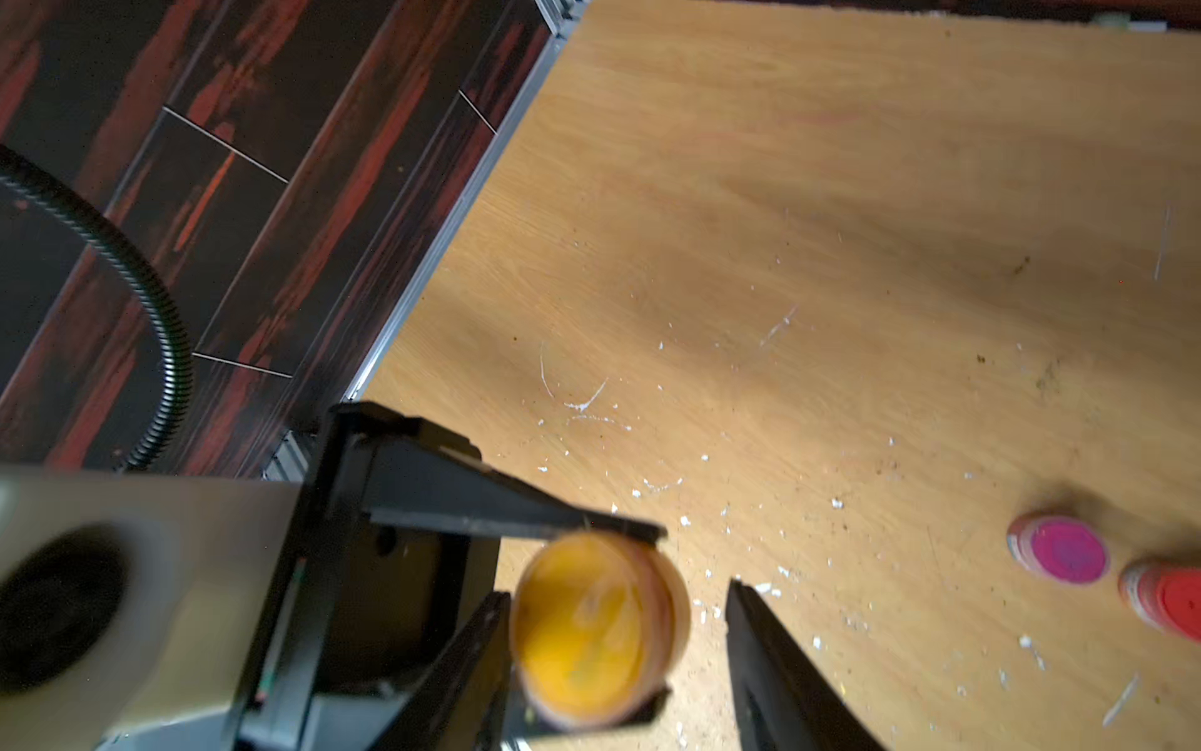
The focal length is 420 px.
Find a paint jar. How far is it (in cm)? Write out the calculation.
Position in the image: (595, 641)
Endpoints: (510, 629), (676, 632)
Apparent size = sqrt((676 - 510)^2 + (632 - 629)^2) = 166 px
True size ≈ 3.4 cm
Depth = focal length * true size / apparent size = 420 * 3.4 / 166 = 8.6 cm
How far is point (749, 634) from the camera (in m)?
0.081
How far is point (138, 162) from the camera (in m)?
0.424
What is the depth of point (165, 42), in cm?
40.3
